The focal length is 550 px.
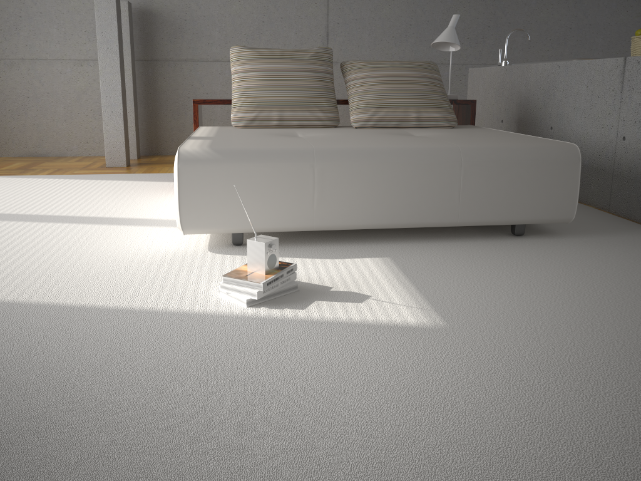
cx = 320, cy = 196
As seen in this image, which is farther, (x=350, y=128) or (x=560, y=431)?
(x=350, y=128)

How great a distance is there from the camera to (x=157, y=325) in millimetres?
1932

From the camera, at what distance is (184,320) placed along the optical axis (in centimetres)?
197

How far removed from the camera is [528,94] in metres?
4.72

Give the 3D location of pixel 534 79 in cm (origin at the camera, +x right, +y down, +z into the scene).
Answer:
(179, -97, 462)

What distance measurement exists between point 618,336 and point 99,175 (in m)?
4.50

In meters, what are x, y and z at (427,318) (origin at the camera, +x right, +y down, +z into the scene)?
(0.39, 0.44, 2.00)

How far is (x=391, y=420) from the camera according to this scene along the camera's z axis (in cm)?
139

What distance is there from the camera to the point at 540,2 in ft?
22.4

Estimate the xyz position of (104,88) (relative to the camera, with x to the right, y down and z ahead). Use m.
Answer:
(-2.12, -1.05, 5.43)

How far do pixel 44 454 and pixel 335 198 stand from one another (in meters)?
1.81

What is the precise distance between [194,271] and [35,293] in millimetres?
637

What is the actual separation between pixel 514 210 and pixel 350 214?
0.90 m

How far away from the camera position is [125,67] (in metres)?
5.98

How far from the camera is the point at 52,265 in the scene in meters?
2.56

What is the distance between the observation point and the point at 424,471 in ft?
3.97

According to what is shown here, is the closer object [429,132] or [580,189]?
[429,132]

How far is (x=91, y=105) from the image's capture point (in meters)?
6.34

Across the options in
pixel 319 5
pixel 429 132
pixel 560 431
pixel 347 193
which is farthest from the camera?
pixel 319 5

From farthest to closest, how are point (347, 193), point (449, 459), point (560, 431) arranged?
1. point (347, 193)
2. point (560, 431)
3. point (449, 459)

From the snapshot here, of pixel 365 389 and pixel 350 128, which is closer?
pixel 365 389

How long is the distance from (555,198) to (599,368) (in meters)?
1.49

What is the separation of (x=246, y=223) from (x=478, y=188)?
1.22 meters
